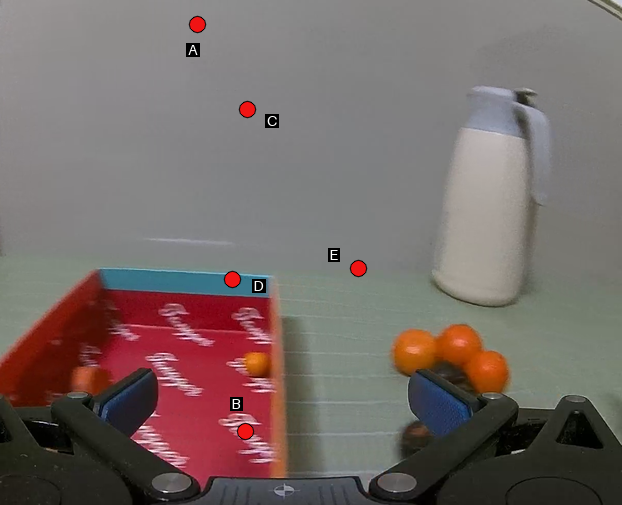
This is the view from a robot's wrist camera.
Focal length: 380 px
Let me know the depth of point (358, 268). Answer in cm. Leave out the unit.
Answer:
56.2
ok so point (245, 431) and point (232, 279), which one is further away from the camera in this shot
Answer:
point (232, 279)
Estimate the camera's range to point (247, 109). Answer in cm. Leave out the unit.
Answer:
49.0
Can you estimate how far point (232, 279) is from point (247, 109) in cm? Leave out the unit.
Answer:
27.3
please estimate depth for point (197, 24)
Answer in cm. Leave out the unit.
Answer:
44.9
